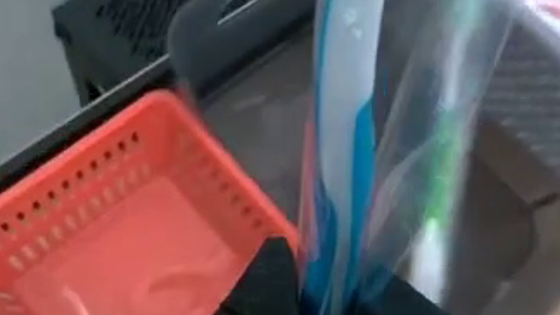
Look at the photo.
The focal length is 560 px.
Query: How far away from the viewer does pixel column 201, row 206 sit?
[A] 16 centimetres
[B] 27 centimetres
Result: [B]
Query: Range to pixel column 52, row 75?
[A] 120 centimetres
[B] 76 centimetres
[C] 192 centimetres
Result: [A]
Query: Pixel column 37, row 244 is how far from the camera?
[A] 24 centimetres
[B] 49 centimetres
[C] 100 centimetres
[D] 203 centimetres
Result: [A]
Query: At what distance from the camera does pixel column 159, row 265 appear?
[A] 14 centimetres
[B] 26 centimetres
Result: [B]
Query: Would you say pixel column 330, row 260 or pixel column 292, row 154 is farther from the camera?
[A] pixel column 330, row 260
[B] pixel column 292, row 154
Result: [B]
